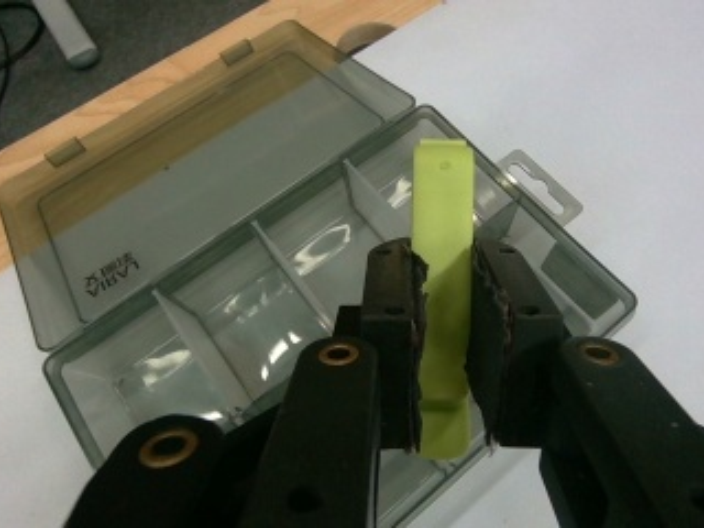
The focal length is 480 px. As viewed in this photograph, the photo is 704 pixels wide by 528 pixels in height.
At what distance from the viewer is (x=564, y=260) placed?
0.20 meters

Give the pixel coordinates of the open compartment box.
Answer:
[203, 320]

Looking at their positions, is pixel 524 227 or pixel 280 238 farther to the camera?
pixel 280 238

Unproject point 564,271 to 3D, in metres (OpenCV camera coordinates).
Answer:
(0.093, 0.003, 0.202)

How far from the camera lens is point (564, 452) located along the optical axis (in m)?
0.07

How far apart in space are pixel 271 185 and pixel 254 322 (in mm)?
69

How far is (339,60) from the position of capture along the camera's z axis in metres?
0.27

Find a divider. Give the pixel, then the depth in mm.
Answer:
(289, 273), 199 mm

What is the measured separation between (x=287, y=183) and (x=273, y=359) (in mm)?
87

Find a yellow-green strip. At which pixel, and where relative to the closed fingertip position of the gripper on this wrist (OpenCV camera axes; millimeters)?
(443, 232), offset (-3, -13, -25)

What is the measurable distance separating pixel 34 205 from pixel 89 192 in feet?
0.10

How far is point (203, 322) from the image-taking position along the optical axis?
23.2cm

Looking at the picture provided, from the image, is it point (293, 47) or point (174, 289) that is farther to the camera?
point (293, 47)

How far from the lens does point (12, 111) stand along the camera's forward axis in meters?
1.20

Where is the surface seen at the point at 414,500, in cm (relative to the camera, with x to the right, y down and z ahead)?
(2.2, 8.2, 16.4)

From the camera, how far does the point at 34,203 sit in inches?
10.81

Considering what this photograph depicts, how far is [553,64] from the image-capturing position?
0.889 feet

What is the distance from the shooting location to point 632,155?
244 millimetres

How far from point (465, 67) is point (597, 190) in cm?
10.6
